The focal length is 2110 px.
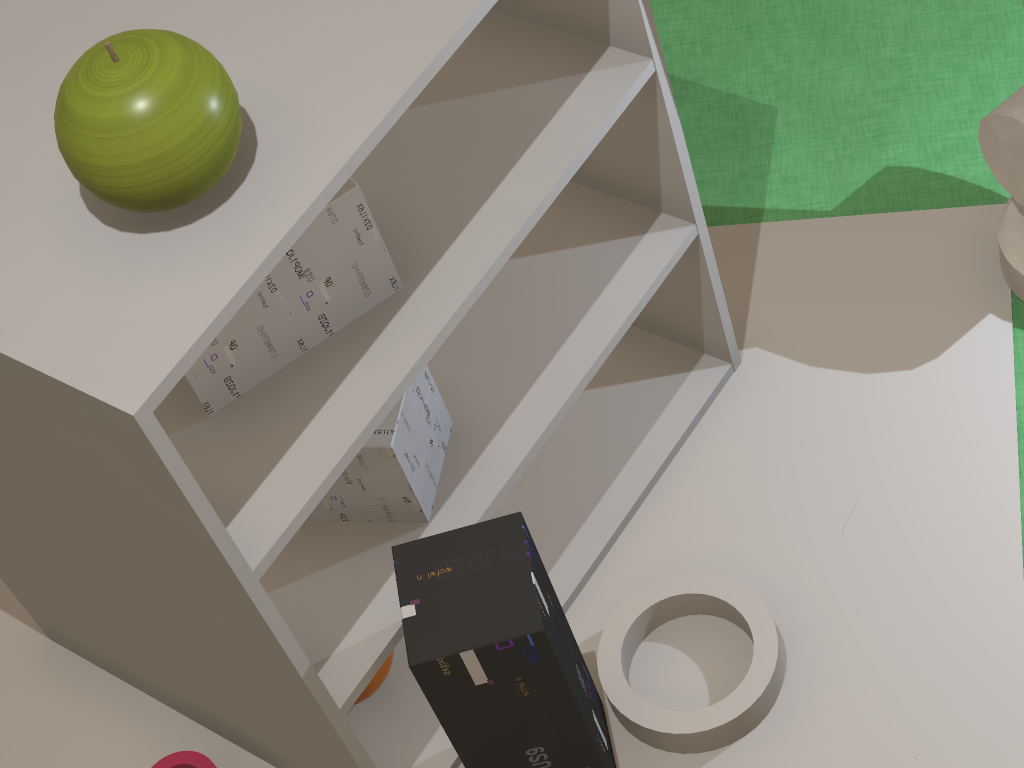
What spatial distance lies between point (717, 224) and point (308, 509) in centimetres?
50.3

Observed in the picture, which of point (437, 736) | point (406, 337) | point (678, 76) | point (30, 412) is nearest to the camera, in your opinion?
point (30, 412)

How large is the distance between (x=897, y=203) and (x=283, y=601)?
1.675ft

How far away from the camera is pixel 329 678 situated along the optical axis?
1.093m

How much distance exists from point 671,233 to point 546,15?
15.5 centimetres

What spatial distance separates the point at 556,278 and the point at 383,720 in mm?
276

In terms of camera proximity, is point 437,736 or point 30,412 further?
point 437,736

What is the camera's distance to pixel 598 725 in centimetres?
114.6

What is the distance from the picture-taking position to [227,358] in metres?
1.022

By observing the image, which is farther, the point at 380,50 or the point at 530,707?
the point at 530,707

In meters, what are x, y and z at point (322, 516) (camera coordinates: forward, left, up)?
(1.152, 0.103, -0.072)

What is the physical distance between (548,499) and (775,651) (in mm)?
189

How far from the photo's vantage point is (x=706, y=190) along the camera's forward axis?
4.696ft

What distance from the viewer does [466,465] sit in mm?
1155

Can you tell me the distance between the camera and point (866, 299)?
1.340m

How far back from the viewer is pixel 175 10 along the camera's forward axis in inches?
40.25

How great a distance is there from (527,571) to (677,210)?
0.934ft

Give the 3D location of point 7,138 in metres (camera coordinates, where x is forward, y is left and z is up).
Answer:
(0.995, 0.238, 0.116)

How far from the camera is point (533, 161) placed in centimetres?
109.3

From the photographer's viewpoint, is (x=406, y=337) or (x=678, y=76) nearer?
(x=406, y=337)

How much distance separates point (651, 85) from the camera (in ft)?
3.731

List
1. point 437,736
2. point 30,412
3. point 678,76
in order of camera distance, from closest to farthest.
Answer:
point 30,412, point 437,736, point 678,76

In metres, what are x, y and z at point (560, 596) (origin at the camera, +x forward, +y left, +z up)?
(1.251, -0.029, -0.126)
